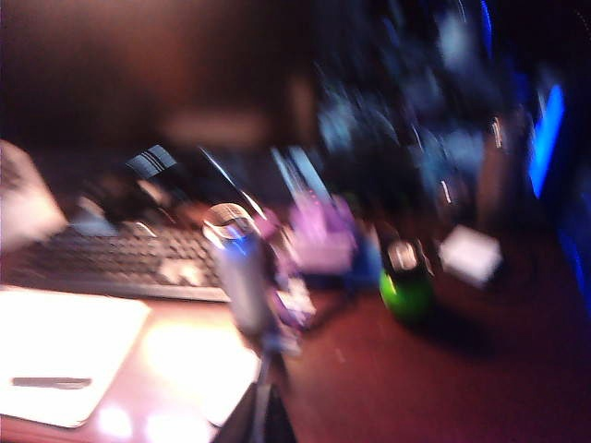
Can you tell how far the dark cap near (404, 257) is from the camera? I need it in centimetres. Roughly is fine.
Around 62 centimetres.
How far from the surface at (495, 156) is the dark cap near (404, 257)? I need it in centimetres. Roughly is fine.
Around 28 centimetres.
Relative to the camera, is the surface at (194, 23) nearer than the surface at (372, 185)? Write 1 for yes and 0 for no.
1
how far is the apple near (405, 293) from the surface at (26, 137) in real life
I need it in centimetres. Roughly is fine.
Around 87 centimetres.
Which of the two, the surface at (434, 425) or the apple near (405, 293), is further from the camera?
The apple near (405, 293).
For this image, is the surface at (506, 195) less than 30 centimetres away from the camera? Write 1 for yes and 0 for no.
0
How much more distant from the viewpoint is the surface at (26, 137) than the surface at (149, 279)? I need it in centimetres. Roughly is fine.
Around 17 centimetres.
Does the surface at (495, 156) sit beyond the 40 centimetres mark from the camera? Write 1 for yes and 0 for no.
1
